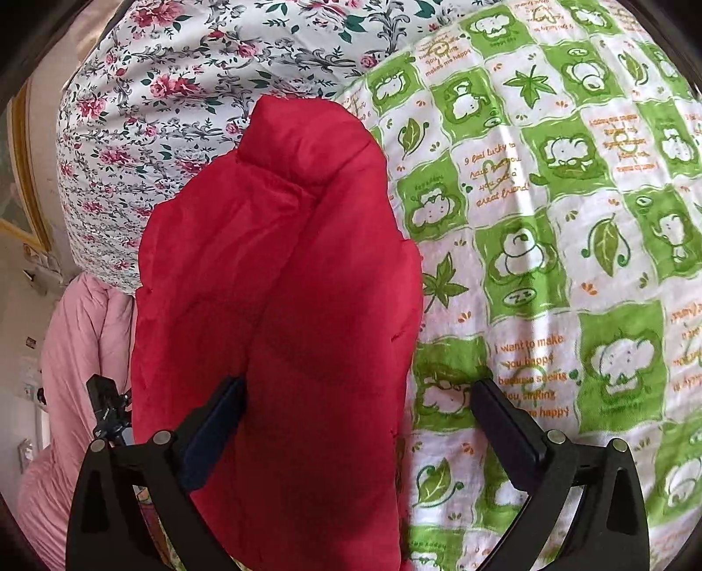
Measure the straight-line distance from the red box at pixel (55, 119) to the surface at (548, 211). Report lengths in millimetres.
I can't answer that: there isn't a red box in the photo.
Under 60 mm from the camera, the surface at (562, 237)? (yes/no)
no
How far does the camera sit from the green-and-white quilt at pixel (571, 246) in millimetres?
Estimated at 83 mm.
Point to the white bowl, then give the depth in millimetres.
I can't see the white bowl here.
